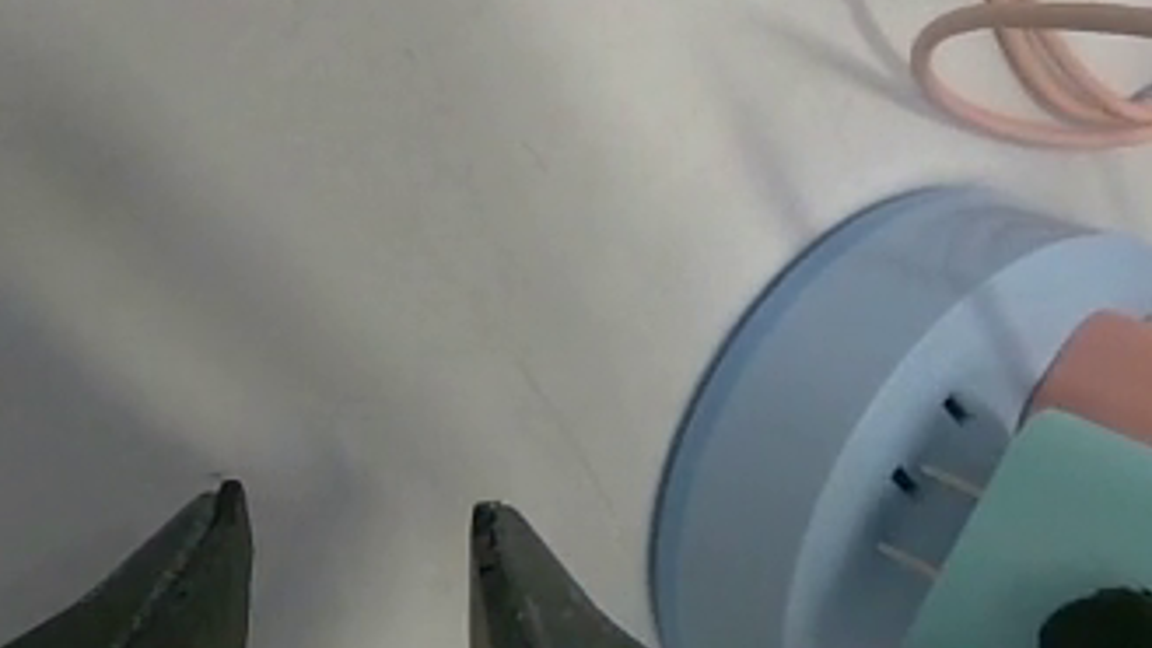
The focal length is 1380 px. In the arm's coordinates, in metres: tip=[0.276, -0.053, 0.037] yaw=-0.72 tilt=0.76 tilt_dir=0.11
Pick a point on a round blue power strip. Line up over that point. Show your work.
Round blue power strip: pixel (880, 373)
Going straight down, the gripper lands at: (247, 443)
Gap right in the picture ≈ 0.082 m
Gap up in the picture ≈ 0.003 m
Picture right, in the arm's axes = (cos(yaw), sin(yaw)) = (cos(-0.72), sin(-0.72)) = (0.752, -0.659)
Picture up, in the arm's axes = (-sin(yaw), cos(yaw)) = (0.659, 0.752)
Move = gap right × picture right + gap up × picture up = 0.082 × (0.752, -0.659) + 0.003 × (0.659, 0.752) = (0.064, -0.052) m
New position = tip + move = (0.276, -0.053) + (0.064, -0.052) = (0.340, -0.105) m
Distance to move = √(0.064² + (-0.052)²) = 0.082 m
Lined up before the move (within 0.02 m)? 0.082 ≥ 0.02, so no
